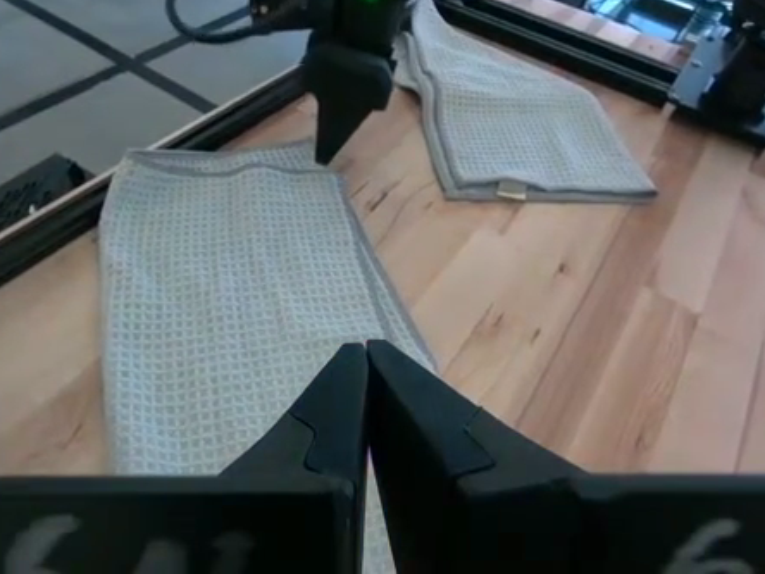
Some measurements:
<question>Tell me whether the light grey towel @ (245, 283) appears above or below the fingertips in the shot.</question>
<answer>above</answer>
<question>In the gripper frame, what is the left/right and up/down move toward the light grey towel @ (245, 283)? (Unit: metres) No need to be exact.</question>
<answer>left by 0.06 and down by 0.09</answer>
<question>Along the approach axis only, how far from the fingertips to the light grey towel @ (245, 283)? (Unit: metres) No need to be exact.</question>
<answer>0.28</answer>
